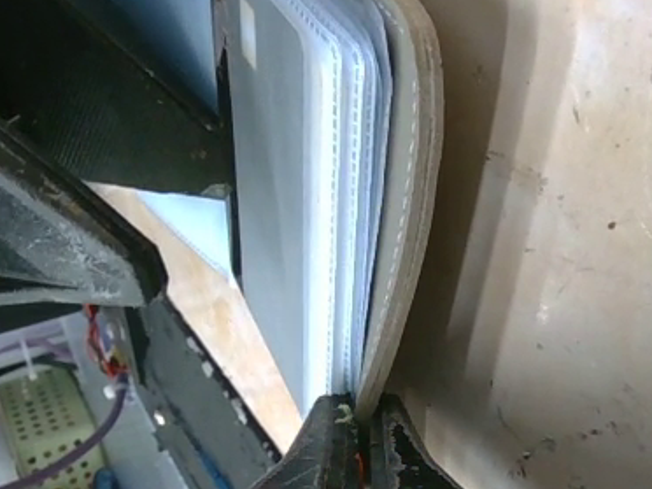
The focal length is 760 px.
So how far away from us is the spot at (335, 114) in this picture? Use a full sentence. -> In this image, the depth of the spot at (335, 114) is roughly 0.111 m.
Between the spot at (32, 127) and the spot at (588, 77), which is nearer the lens? Use a full sentence. -> In this photo, of the spot at (588, 77) and the spot at (32, 127), the one closer to the camera is the spot at (588, 77).
Depth comparison between the spot at (37, 223) and the spot at (209, 198): which is farther? Use a full sentence. -> Of the spot at (37, 223) and the spot at (209, 198), the more remote from the camera is the spot at (209, 198).
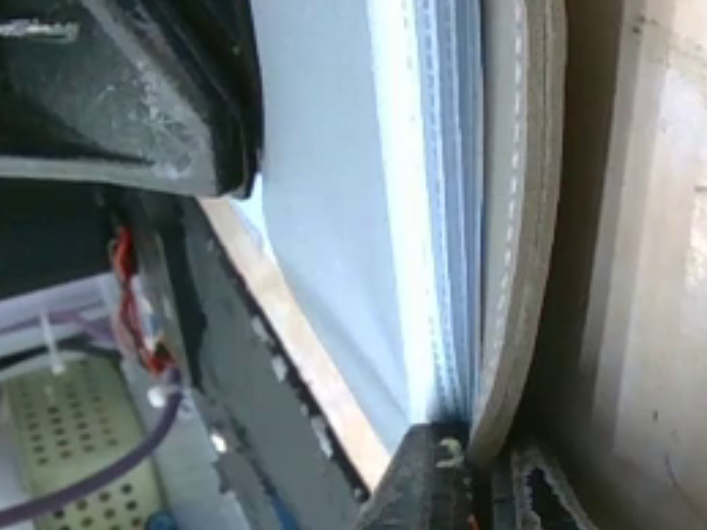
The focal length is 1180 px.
So how far away from us is the spot at (290, 53) in this picture? Use a full sentence. -> In this image, the depth of the spot at (290, 53) is roughly 0.157 m.
Between the spot at (544, 296) and the spot at (391, 392), which is nearer the lens? Use a full sentence. -> In this photo, of the spot at (391, 392) and the spot at (544, 296), the one closer to the camera is the spot at (544, 296).
Depth comparison between the spot at (69, 39) and the spot at (394, 75): which is farther? Use a full sentence. -> Of the spot at (69, 39) and the spot at (394, 75), the more remote from the camera is the spot at (69, 39).
